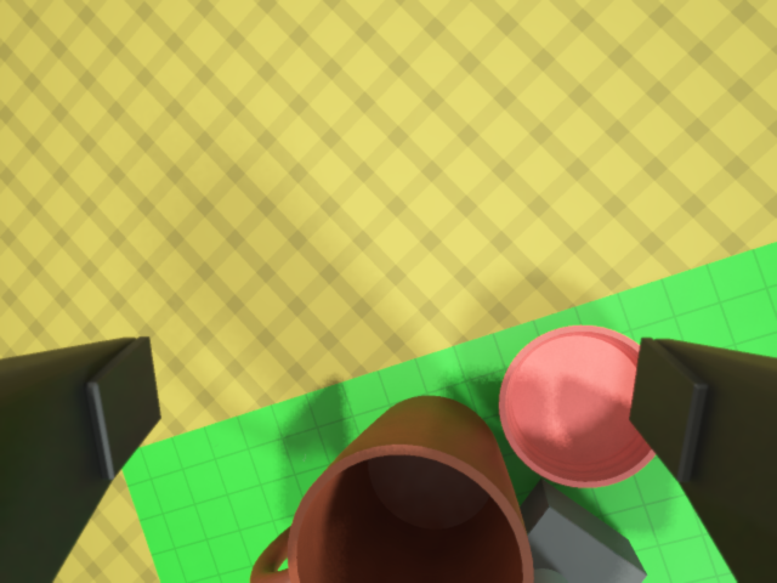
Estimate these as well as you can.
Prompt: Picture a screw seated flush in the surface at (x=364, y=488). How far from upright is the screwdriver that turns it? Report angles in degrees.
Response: Approximately 85 degrees.

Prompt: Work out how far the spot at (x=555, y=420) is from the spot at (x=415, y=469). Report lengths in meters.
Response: Approximately 0.072 m.

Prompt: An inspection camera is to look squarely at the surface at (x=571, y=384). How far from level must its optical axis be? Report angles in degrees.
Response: Approximately 90 degrees.

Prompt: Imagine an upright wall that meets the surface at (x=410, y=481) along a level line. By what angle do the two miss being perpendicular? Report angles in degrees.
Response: Approximately 0 degrees.

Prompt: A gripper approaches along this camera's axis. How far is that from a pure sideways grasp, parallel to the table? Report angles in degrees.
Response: Approximately 80 degrees.

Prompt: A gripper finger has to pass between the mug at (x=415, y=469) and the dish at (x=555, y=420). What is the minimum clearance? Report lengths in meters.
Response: Approximately 0.005 m.

